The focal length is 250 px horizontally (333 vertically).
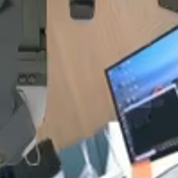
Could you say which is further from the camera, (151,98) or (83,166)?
(83,166)

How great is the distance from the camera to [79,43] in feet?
9.083

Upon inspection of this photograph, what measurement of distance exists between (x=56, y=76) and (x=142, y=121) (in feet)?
6.458

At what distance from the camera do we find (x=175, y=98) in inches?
36.81

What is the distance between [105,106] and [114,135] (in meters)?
1.236

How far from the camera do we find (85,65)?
9.021 feet

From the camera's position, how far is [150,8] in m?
2.583

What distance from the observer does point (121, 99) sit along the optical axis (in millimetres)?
1015

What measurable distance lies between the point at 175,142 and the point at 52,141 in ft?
6.874

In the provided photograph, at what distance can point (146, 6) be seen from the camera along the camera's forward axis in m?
2.591

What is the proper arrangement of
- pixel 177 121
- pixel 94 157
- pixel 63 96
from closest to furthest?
1. pixel 177 121
2. pixel 94 157
3. pixel 63 96

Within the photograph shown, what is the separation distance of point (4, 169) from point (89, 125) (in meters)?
1.722

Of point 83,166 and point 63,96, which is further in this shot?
point 63,96

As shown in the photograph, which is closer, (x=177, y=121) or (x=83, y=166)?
(x=177, y=121)

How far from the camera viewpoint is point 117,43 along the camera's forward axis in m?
2.659

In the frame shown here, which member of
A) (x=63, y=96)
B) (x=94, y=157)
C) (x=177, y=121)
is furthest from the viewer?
(x=63, y=96)

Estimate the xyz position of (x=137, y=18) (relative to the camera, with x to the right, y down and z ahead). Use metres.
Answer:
(0.502, -0.554, 2.613)

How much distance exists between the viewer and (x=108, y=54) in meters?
2.681

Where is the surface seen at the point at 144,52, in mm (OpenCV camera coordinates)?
(217, -107, 990)

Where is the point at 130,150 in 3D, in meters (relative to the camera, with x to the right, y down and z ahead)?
(0.160, 0.180, 0.991)

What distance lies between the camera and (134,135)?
3.243 ft

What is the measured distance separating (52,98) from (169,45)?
205.0cm

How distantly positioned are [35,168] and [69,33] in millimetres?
1859
